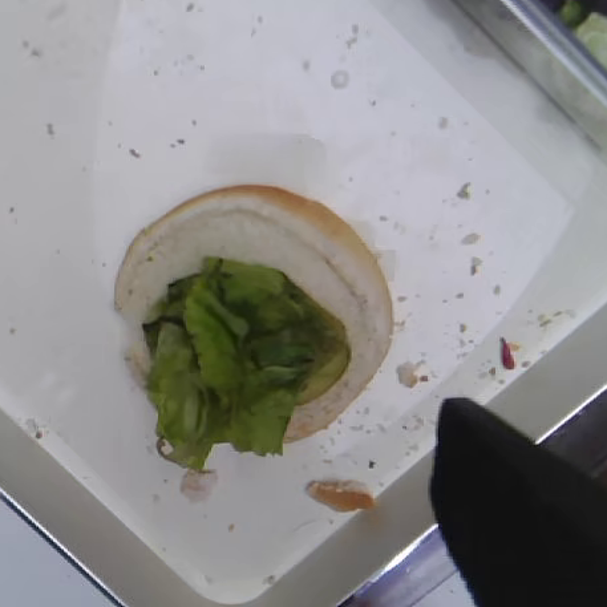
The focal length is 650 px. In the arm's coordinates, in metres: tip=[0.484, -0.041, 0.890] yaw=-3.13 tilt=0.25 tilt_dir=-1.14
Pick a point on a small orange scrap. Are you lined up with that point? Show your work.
Small orange scrap: pixel (339, 497)
Where the gripper would land: (235, 343)
Gap right in the picture ~ 0.037 m
Gap up in the picture ~ -0.067 m
Picture right, in the arm's axes = (cos(yaw), sin(yaw)) = (cos(-3.13), sin(-3.13)) = (-1.000, -0.012)
Picture up, in the arm's axes = (-sin(yaw), cos(yaw)) = (0.012, -1.000)
Move = gap right * picture right + gap up * picture up = 0.037 * (-1.000, -0.012) + (-0.067) * (0.012, -1.000) = (-0.038, 0.067) m
Target = tip + move = (0.484, -0.041) + (-0.038, 0.067) = (0.446, 0.026) m
Distance to move = sqrt((-0.038)**2 + 0.067**2) = 0.077 m
Lined up (within 0.02 m)? 0.077 >= 0.02, so no
